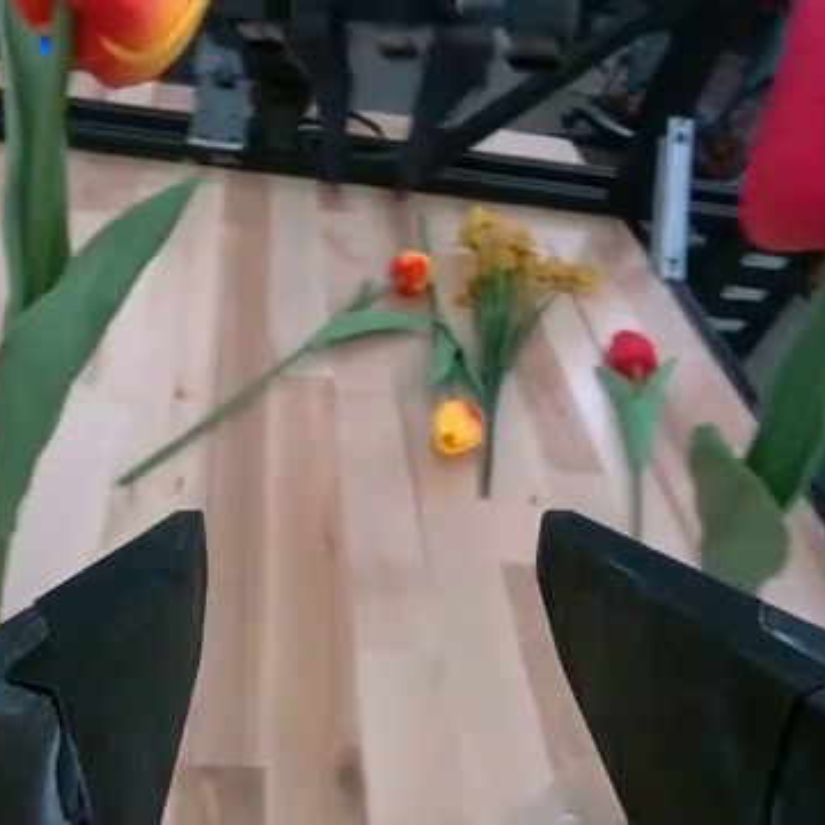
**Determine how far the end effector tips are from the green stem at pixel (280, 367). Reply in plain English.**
The Euclidean distance from the gripper fingertips to the green stem at pixel (280, 367) is 40.8 cm.

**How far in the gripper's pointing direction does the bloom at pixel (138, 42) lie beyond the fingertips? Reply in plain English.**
The forward offset of the bloom at pixel (138, 42) from the gripper's fingertips along the approach axis is 5.2 cm.

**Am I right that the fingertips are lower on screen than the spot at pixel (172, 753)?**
No.

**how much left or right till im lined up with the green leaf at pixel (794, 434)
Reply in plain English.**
To line the gripper up with the green leaf at pixel (794, 434), it needs to move 8.3 cm to the right.

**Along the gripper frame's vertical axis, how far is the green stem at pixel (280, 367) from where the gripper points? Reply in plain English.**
In the gripper's own frame, the vertical correction needed to align with the green stem at pixel (280, 367) is 8.6 cm down.

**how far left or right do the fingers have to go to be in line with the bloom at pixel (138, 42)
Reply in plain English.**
Lining my fingers up with the bloom at pixel (138, 42) takes a sideways move of 4.1 cm to the left.

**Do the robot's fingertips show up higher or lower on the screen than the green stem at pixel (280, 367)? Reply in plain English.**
The robot's fingertips are lower in the picture.

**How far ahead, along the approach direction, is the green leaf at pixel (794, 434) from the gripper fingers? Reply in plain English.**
The approach-axis offset between the TCP and the green leaf at pixel (794, 434) is 3.5 cm.

